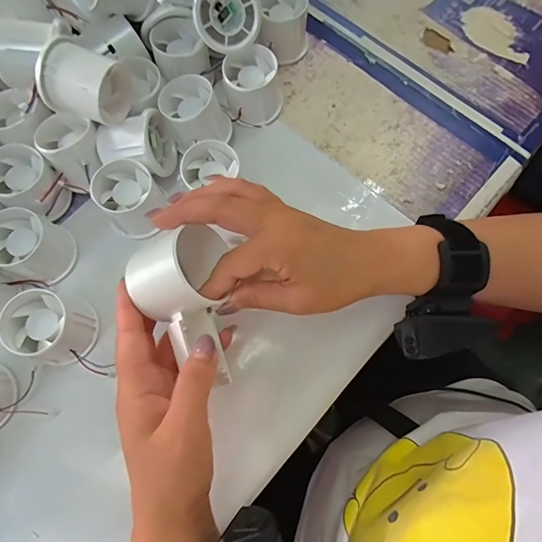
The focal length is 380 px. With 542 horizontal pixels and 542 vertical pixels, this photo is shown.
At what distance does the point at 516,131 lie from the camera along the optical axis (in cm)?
38.5

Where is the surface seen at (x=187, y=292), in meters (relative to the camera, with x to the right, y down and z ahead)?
(-0.053, 0.014, 0.241)

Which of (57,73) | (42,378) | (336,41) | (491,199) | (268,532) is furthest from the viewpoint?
(336,41)

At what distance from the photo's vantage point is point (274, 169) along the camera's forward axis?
365mm

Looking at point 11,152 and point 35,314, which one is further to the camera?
point 11,152

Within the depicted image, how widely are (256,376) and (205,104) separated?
0.805ft

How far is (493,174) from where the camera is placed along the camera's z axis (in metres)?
0.370

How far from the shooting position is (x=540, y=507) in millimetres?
180

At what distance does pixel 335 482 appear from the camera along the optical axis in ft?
1.205

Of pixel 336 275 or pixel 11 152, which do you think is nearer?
pixel 336 275

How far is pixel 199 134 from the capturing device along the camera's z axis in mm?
347

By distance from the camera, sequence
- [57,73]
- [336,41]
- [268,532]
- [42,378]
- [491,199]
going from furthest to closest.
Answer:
[336,41]
[491,199]
[42,378]
[57,73]
[268,532]

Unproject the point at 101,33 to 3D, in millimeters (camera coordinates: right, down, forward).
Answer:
(-155, -217, 349)

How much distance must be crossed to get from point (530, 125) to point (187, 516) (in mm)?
459

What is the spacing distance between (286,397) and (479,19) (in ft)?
1.509

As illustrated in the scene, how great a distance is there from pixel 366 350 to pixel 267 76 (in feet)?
0.858

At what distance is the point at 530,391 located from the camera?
1.495ft

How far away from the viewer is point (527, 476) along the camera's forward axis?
0.620 ft

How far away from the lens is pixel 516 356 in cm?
46.7

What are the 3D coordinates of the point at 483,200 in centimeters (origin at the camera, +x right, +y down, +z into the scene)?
(20.3, -6.8, 36.6)

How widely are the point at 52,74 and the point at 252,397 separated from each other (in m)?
0.297

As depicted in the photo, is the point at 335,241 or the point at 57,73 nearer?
the point at 335,241

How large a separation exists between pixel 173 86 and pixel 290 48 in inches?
5.24
